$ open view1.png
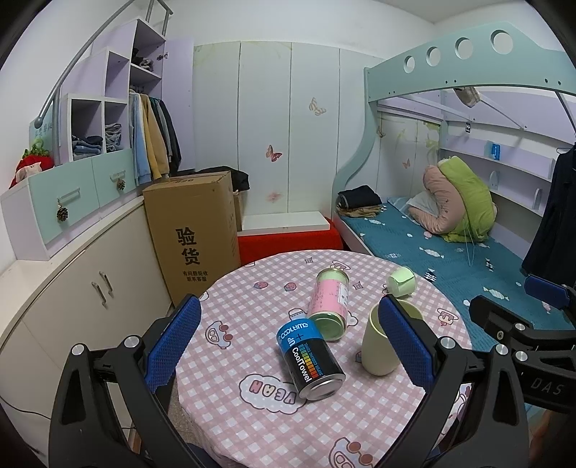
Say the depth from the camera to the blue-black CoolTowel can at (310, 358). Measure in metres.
Approximately 0.25 m.
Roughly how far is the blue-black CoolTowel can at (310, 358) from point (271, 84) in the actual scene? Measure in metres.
Approximately 1.78 m.
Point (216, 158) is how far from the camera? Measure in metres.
Approximately 1.63 m.
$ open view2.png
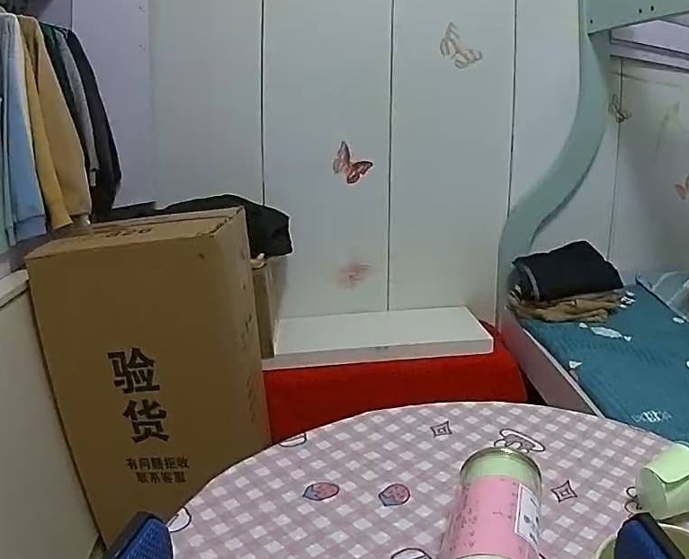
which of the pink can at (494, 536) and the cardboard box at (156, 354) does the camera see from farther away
The cardboard box.
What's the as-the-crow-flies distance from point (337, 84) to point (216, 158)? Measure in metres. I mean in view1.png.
Approximately 1.16 m.
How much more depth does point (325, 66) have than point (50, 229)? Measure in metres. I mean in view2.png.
Approximately 0.49 m.
